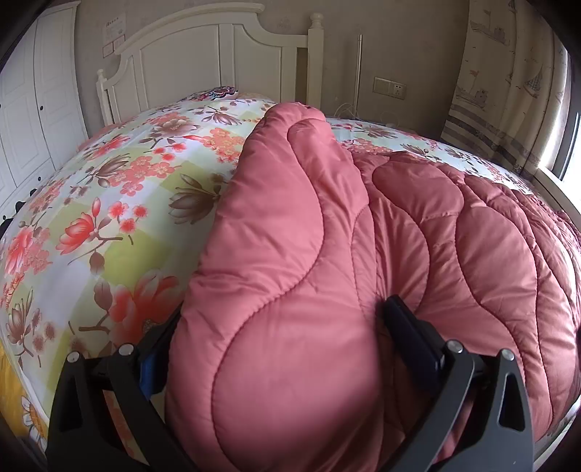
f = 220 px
Input: Need the farther of the spot at x=290, y=211 and the spot at x=222, y=286 from the camera. Tell me briefly.
Output: I'd go with the spot at x=290, y=211.
Input: Find the distance between the spot at x=170, y=300 and the camera. Tell me briefly.
Output: Estimated at 142 millimeters.
Input: Which lies at a shorter distance from the camera: the spot at x=203, y=313 or the spot at x=424, y=79? Tell me briefly.
Output: the spot at x=203, y=313
Input: In this picture, how far from the camera is the spot at x=185, y=175? Tell me briefly.
Output: Approximately 228 millimeters.
Input: Check whether the distance from the camera to the spot at x=413, y=397 exceeds 30 millimeters. Answer yes or no.
Output: Yes.
Input: Could you tell me how far apart the spot at x=203, y=313 and the spot at x=170, y=300 really are? Tell me briefly.
Output: ~84 millimeters
